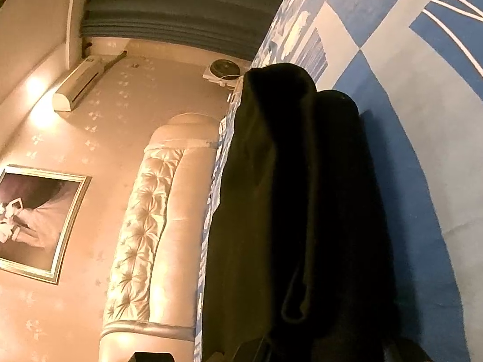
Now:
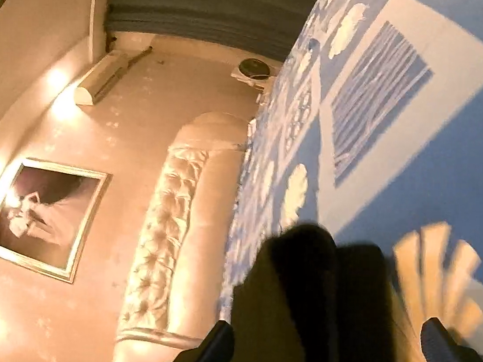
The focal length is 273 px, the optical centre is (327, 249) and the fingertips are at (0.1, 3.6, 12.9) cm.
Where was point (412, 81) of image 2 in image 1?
[318, 71]
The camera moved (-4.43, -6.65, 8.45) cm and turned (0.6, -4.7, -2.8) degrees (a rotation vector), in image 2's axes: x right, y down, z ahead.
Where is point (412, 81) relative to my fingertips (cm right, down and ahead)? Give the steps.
Same point in image 1: (318, 71)
Lens distortion: too large to triangulate
Depth ≈ 17.3 cm
Right of the camera ≈ 6.5 cm
Down from the camera ≈ -13.0 cm
Offset = (right, down, depth) - fingertips = (6.5, -13.0, 17.3) - (0.1, 3.6, 12.9) = (6.4, -16.6, 4.4) cm
Between the fingers? no
